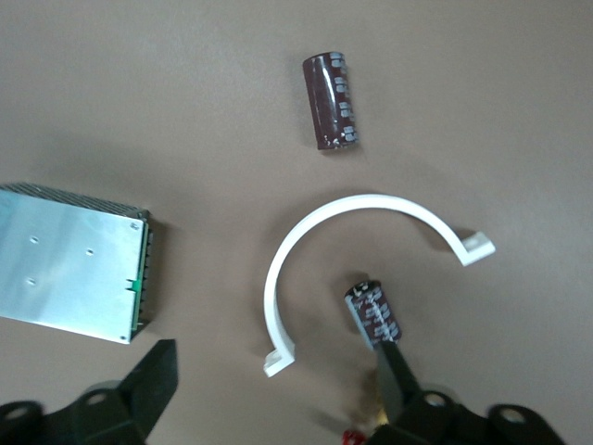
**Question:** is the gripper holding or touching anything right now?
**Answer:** the right jaw overlaps the lower dark cylinder and may be touching it, but nothing is clearly gripped between the jaws.

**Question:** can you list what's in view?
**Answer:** two dark capacitors, a white curved plastic piece, a silver metal box, the black gripper jaws, and a partly hidden red and yellowish bit at the bottom, all over a plain beige-grey surface.

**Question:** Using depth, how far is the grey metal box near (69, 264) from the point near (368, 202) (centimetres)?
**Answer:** The straight-line distance between the grey metal box near (69, 264) and the point near (368, 202) is 22.3 cm.

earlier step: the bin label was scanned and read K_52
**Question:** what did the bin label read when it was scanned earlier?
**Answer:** K_52

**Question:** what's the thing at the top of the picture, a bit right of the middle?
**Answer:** a dark brown cylindrical capacitor

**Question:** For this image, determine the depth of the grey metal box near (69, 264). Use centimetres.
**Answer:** The camera is separated from the grey metal box near (69, 264) by 26.0 cm.

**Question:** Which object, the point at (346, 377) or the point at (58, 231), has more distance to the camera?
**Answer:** When the point at (346, 377) and the point at (58, 231) are compared by camera distance, the farther is the point at (346, 377).

